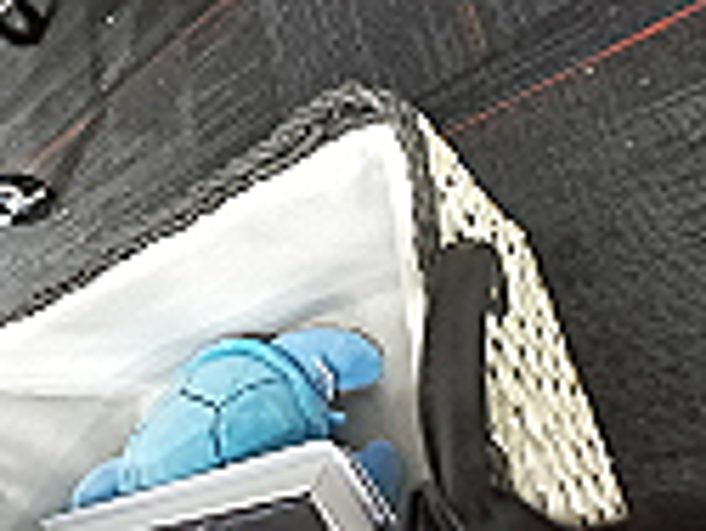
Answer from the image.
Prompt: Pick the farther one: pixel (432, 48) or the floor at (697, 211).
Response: Pixel (432, 48).

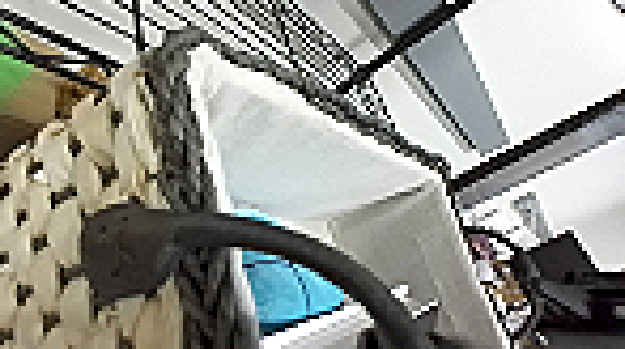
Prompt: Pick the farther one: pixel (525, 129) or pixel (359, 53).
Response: Pixel (525, 129).

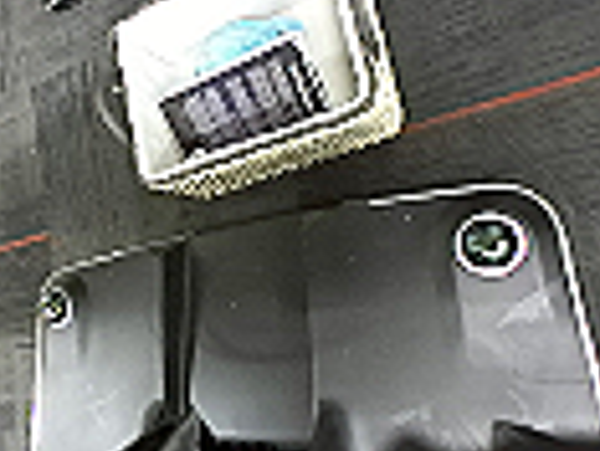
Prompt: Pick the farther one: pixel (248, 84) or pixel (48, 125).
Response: Pixel (48, 125).

